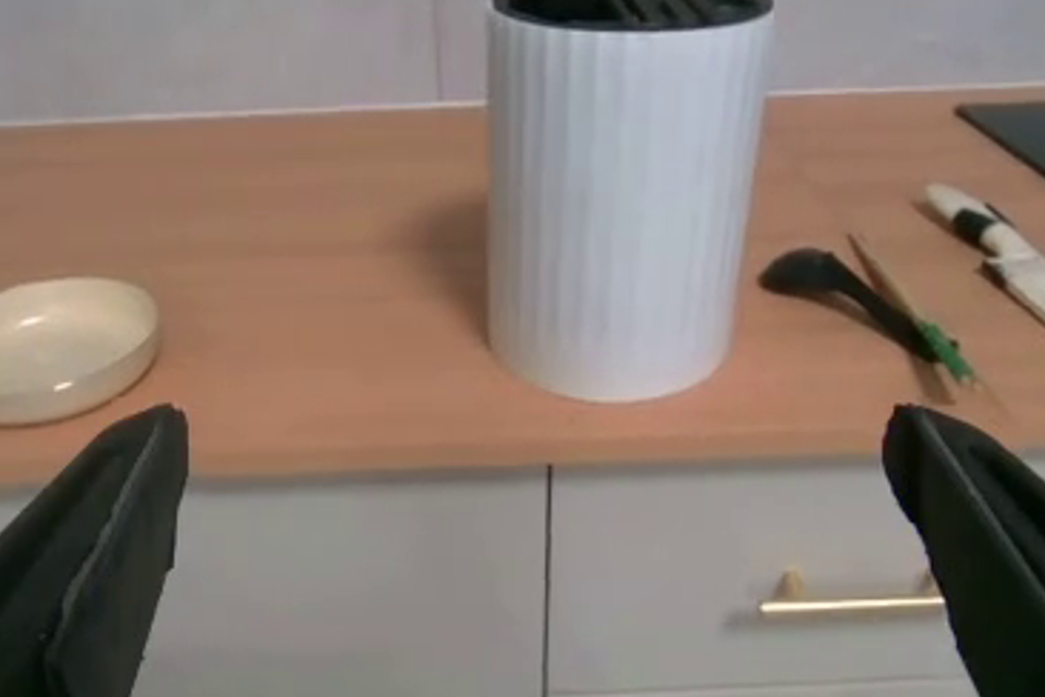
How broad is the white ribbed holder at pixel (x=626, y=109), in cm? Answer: Approximately 11.2 centimetres.
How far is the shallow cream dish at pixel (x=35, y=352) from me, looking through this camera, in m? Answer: Approximately 0.494 metres.
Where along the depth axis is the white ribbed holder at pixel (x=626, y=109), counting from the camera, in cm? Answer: Approximately 35.9 centimetres.
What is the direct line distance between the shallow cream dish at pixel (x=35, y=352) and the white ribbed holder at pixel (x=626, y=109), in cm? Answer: Approximately 33.0 centimetres.
